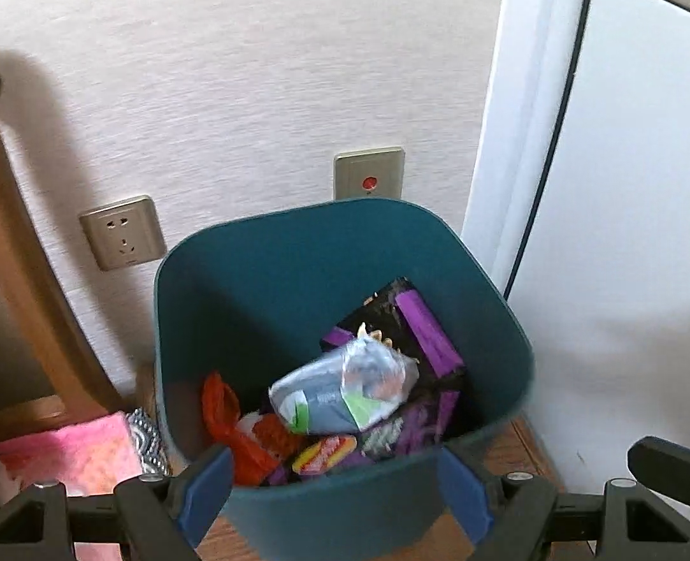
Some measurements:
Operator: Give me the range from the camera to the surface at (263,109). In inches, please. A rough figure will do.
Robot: Roughly 18 in from the viewpoint.
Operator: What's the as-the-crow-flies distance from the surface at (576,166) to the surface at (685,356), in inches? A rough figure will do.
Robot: It comes to 9 in.
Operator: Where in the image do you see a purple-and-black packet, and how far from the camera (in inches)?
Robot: (424,335), 16 in
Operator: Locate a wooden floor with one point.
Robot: (520,450)
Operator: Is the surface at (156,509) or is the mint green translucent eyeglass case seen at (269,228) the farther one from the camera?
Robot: I'd need a view that shows the mint green translucent eyeglass case, and this one doesn't.
